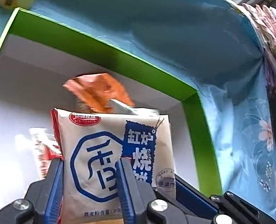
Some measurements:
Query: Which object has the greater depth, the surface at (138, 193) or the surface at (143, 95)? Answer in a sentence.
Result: Between the surface at (138, 193) and the surface at (143, 95), the more distant from the lens is the surface at (143, 95).
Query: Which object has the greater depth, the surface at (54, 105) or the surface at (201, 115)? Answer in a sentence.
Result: Between the surface at (54, 105) and the surface at (201, 115), the more distant from the lens is the surface at (201, 115).
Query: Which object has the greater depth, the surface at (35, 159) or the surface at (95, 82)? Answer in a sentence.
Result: Between the surface at (35, 159) and the surface at (95, 82), the more distant from the lens is the surface at (95, 82).
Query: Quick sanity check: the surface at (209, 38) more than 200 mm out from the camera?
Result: yep
